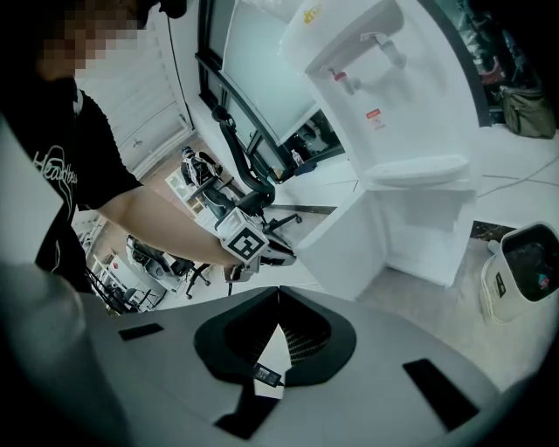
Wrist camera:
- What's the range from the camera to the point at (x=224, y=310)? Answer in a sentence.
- In this image, the depth of the point at (x=224, y=310) is roughly 6.7 centimetres.
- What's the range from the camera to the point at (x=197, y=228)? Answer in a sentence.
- In this image, the depth of the point at (x=197, y=228) is roughly 24.6 centimetres.
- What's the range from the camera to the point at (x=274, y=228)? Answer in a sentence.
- In this image, the depth of the point at (x=274, y=228) is roughly 130.2 centimetres.
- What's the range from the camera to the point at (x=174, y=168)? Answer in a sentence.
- In this image, the depth of the point at (x=174, y=168) is roughly 261.0 centimetres.
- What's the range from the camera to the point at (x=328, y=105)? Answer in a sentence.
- In this image, the depth of the point at (x=328, y=105) is roughly 23.4 centimetres.
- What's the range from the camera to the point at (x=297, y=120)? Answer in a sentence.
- In this image, the depth of the point at (x=297, y=120) is roughly 105.1 centimetres.
